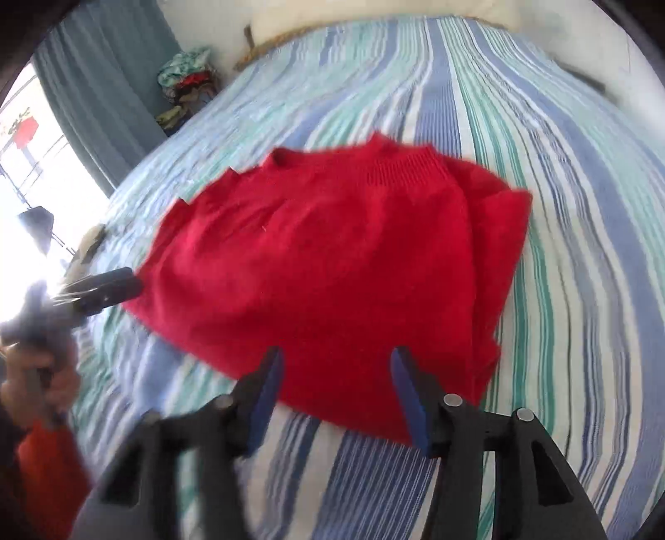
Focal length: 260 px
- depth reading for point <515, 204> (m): 0.148
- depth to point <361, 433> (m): 0.120
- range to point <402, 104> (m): 0.298
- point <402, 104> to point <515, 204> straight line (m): 0.256
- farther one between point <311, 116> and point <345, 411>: point <311, 116>
